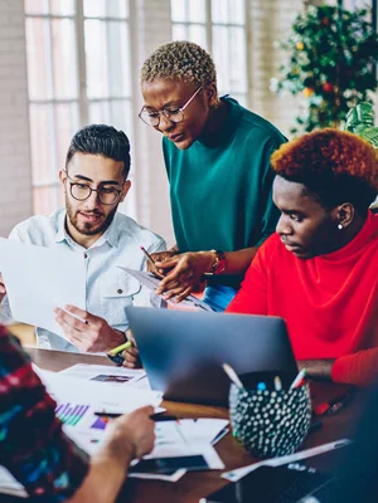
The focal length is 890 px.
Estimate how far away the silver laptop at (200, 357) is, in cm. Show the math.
Edges: (138, 355), (297, 364)
Physical size ≈ 30.7 cm
Apparent size = √((297 − 138)² + (364 − 355)²) = 159 px
Depth = focal length × physical size ÷ apparent size = 890 × 30.7 ÷ 159 = 171.8 cm
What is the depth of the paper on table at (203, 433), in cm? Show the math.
Edges: (179, 428), (229, 428)
Physical size ≈ 9.3 cm
Apparent size = 229 − 179 = 50 px
Depth = focal length × physical size ÷ apparent size = 890 × 9.3 ÷ 50 = 165.5 cm
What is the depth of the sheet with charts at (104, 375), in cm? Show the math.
Edges: (59, 372), (149, 384)
Physical size ≈ 20.9 cm
Apparent size = √((149 − 59)² + (384 − 372)²) = 91 px
Depth = focal length × physical size ÷ apparent size = 890 × 20.9 ÷ 91 = 204.4 cm
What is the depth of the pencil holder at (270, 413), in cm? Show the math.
Edges: (229, 418), (311, 418)
Physical size ≈ 13.9 cm
Apparent size = 311 − 229 = 82 px
Depth = focal length × physical size ÷ apparent size = 890 × 13.9 ÷ 82 = 150.9 cm
